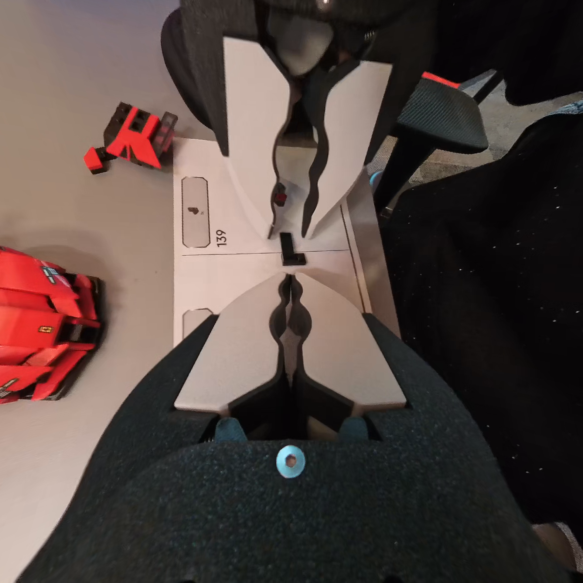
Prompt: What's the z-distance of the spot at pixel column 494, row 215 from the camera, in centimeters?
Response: The depth is 21.0 cm.

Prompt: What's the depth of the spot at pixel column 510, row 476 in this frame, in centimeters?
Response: I'd say 16.7 cm.

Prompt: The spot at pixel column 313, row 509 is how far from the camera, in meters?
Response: The depth is 0.044 m.

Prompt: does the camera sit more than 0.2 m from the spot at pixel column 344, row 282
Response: no

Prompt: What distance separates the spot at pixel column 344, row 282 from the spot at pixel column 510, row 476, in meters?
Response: Close to 0.173 m.

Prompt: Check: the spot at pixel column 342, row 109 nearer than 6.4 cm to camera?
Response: no

